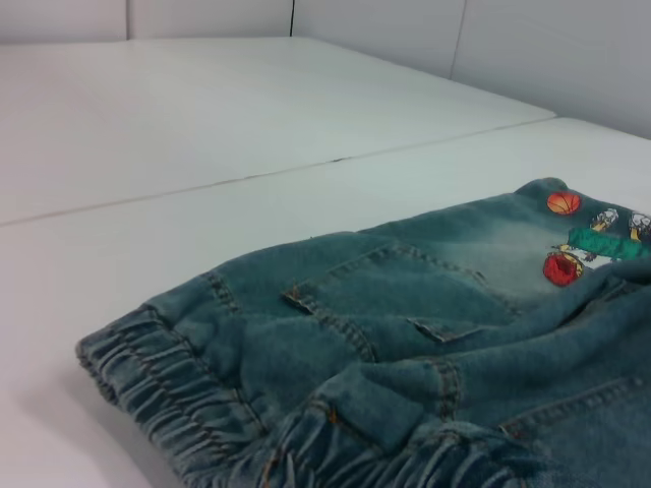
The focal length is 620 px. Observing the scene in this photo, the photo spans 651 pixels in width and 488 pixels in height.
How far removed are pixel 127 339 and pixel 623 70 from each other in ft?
2.899

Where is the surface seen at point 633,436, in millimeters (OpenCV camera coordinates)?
(155, 93, 308)

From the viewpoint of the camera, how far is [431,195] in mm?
587

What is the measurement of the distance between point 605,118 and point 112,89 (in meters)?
0.719

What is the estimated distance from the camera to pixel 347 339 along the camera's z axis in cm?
31.2

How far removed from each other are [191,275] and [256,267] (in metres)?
0.047

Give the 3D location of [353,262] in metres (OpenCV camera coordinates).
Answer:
(0.024, 0.010, 0.423)

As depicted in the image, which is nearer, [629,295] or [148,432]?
[148,432]

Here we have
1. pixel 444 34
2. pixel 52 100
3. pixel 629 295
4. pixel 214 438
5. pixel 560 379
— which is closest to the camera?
pixel 214 438

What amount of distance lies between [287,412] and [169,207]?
254 mm

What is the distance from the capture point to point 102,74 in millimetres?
829

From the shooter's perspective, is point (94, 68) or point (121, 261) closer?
point (121, 261)

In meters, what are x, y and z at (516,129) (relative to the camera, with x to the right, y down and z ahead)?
(0.269, -0.162, 0.848)

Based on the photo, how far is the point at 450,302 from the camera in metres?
0.403

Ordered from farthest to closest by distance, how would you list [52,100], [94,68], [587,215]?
[94,68], [52,100], [587,215]

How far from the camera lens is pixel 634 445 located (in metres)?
0.302

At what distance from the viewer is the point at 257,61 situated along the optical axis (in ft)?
3.410

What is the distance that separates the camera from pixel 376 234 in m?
0.467

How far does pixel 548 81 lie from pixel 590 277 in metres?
0.694

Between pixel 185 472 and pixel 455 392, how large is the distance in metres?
0.130

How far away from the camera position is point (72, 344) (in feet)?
1.074

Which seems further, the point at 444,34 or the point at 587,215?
the point at 444,34

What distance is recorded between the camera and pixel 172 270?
40.3cm
